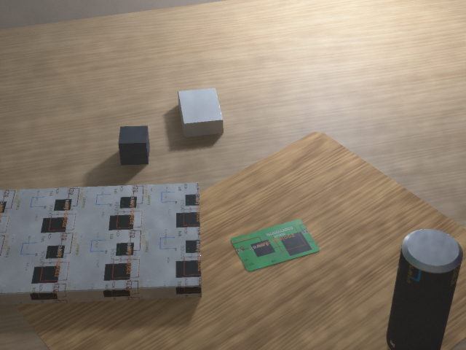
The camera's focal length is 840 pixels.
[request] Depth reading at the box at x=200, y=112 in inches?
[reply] 42.4
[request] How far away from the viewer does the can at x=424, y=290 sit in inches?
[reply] 28.8
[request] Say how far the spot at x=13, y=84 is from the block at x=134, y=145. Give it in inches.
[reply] 10.2
